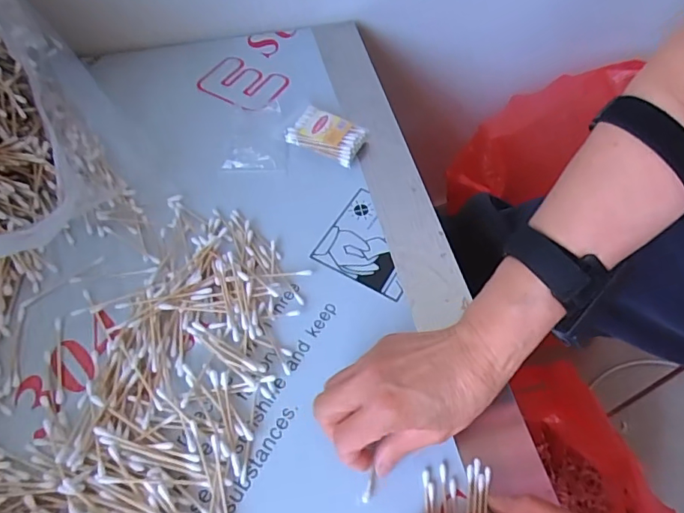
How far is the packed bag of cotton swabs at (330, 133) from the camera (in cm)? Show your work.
Edge pixels: (294, 122), (361, 149)
Actual span ≈ 7.5 cm
Apparent span = sqrt((361 - 294)^2 + (149 - 122)^2) = 72 px
Focal length ≈ 500 px
Depth = focal length * actual span / apparent span = 500 * 7.5 / 72 = 52.1 cm
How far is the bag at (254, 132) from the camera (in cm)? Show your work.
Edge pixels: (273, 101), (273, 171)
Actual span ≈ 7.3 cm
Apparent span = 171 - 101 = 70 px
Depth = focal length * actual span / apparent span = 500 * 7.3 / 70 = 52.1 cm
